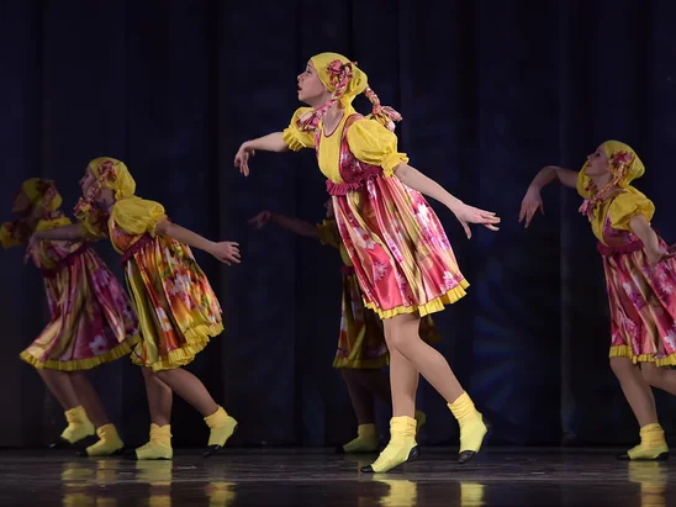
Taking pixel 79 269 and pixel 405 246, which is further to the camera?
pixel 79 269

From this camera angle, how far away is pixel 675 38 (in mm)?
11466

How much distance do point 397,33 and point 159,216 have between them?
231 cm

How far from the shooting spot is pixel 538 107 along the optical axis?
11764mm

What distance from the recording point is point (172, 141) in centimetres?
1233

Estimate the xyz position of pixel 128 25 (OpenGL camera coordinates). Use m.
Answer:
(-1.05, 1.15, -12.55)

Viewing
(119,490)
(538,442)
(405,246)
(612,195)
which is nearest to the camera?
(119,490)

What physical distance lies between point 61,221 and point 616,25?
274 cm

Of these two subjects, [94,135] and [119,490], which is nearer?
[119,490]

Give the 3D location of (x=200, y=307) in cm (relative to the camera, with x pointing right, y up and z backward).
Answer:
(-56, -22, -1020)

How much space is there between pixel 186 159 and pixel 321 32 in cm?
93

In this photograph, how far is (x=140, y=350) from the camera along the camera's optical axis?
10.2 m

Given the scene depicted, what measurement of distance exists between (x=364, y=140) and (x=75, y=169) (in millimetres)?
4842

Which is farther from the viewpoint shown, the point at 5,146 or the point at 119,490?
the point at 5,146

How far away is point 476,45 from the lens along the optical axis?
1185cm

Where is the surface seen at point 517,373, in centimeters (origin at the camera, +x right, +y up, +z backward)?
(84, -56, -1163)

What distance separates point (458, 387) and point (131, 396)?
4.37 meters

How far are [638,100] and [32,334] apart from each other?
3330mm

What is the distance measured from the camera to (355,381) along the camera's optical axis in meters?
10.9

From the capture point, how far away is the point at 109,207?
10611 millimetres

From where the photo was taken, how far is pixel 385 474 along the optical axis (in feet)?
25.8

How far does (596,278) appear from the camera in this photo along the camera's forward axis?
1160 cm

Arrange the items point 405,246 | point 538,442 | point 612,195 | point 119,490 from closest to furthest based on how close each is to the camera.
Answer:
point 119,490 → point 405,246 → point 612,195 → point 538,442
